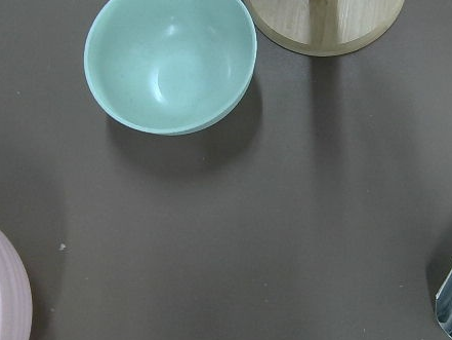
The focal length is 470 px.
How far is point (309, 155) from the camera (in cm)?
39.8
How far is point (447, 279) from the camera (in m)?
0.351
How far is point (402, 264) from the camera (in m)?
0.373
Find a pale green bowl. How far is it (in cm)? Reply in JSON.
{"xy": [171, 50], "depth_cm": 41.6}
